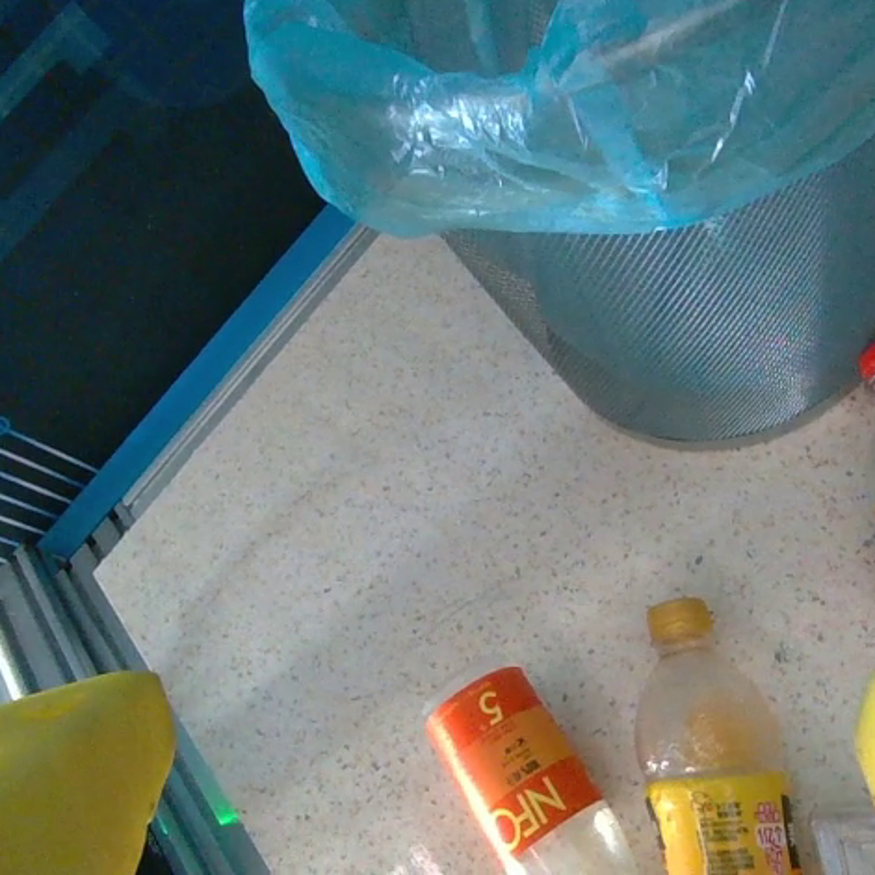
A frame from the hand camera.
To bring the yellow-capped bottle seen at (703, 727) and the gripper together by moving only the gripper, which way should it go in the camera view: left or right? Right.
To swap the places of the orange-labelled bottle seen at (508, 771) and the yellow-capped bottle seen at (703, 727), which way in the image must the yellow-capped bottle seen at (703, 727) move, left or right? Left.
